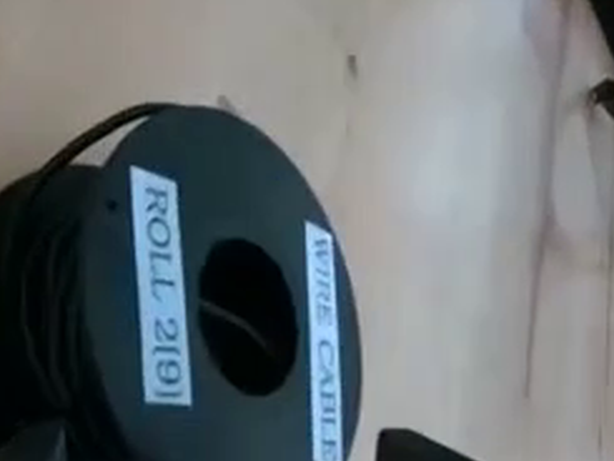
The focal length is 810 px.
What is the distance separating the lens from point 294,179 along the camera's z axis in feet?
0.473

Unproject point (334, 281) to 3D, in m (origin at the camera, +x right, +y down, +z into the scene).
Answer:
(0.004, 0.009, 0.145)

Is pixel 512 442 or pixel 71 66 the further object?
pixel 512 442

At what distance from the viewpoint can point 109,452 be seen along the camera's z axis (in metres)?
0.100

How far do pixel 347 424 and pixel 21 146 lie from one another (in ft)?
0.240

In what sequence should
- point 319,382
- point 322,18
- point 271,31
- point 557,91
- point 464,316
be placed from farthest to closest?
1. point 557,91
2. point 464,316
3. point 322,18
4. point 271,31
5. point 319,382

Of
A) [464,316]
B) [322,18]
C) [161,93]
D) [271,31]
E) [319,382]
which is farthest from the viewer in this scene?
[464,316]

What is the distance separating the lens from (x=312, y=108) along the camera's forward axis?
22.4 centimetres

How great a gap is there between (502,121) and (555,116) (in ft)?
0.241

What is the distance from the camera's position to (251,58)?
205 mm

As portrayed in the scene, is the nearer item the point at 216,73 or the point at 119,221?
the point at 119,221

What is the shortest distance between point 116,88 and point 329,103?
8.4 centimetres

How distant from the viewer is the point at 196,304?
4.51 inches

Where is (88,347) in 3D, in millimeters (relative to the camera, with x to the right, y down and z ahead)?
(-27, 14, 98)

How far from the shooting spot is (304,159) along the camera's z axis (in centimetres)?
21.5

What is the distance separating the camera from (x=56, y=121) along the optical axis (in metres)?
0.145

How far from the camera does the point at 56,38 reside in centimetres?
15.0

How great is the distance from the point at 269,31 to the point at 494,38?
0.562ft

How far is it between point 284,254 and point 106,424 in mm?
46

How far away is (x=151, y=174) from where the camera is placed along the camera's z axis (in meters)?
0.114

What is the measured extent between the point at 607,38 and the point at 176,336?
0.483 m

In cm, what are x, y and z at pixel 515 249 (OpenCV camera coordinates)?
(7.7, 0.8, 33.1)

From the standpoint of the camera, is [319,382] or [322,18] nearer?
[319,382]
